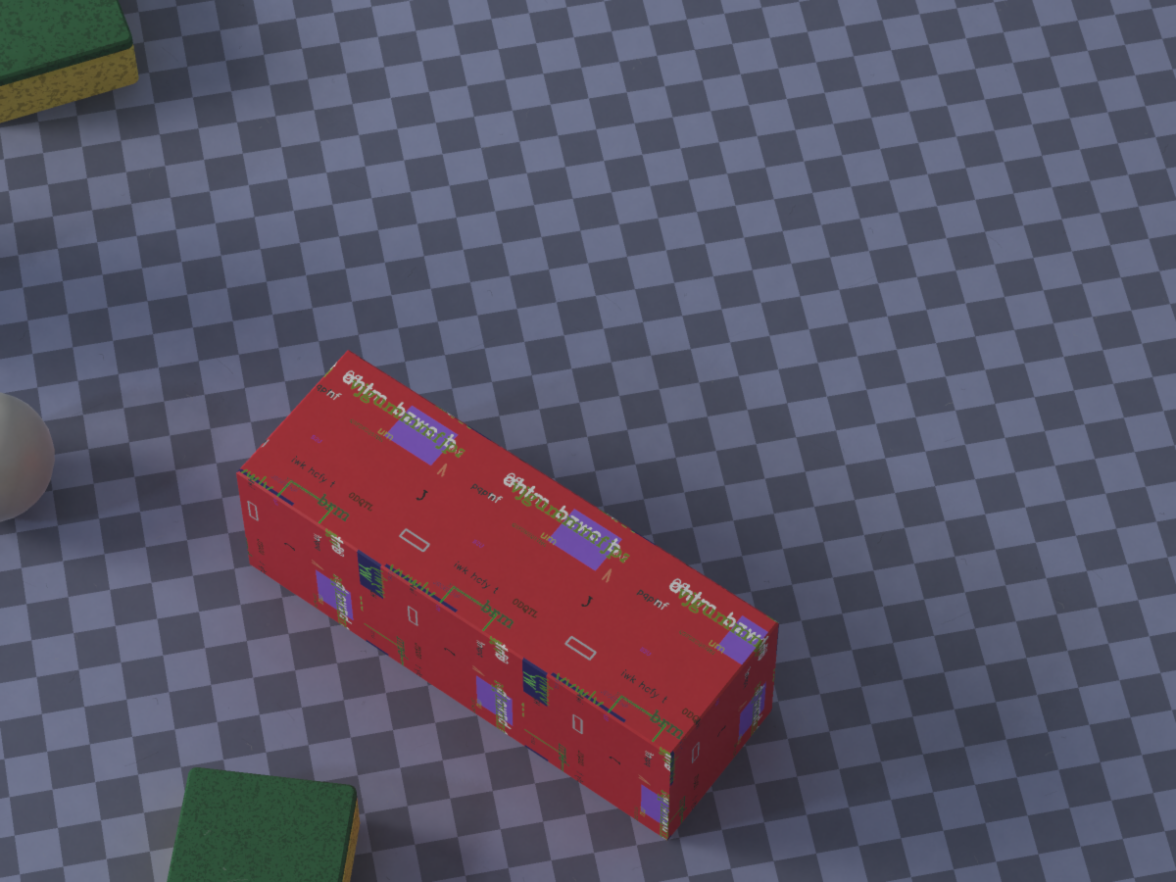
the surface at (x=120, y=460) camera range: 1.49 m
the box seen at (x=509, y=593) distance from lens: 1.39 m
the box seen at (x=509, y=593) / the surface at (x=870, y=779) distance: 0.15 m
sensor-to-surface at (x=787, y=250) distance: 1.54 m
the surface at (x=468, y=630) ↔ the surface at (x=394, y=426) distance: 0.09 m
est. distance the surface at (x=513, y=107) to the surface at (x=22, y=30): 0.20 m
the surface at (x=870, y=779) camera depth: 1.42 m
